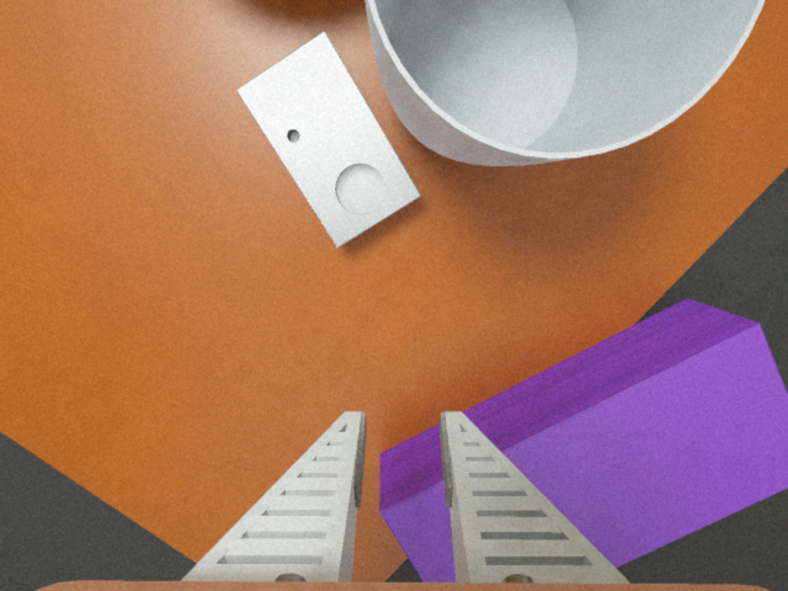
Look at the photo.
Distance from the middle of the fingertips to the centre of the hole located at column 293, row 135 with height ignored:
0.092 meters
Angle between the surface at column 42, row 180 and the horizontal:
0°
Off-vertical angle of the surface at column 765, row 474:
90°
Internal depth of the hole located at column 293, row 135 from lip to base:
0.008 meters
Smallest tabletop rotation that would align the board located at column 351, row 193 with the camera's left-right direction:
59°
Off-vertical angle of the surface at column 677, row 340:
0°
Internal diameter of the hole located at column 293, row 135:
0.005 meters
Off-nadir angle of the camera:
12°
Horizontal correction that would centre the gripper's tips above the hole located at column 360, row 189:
0.064 meters
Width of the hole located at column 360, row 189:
0.020 meters
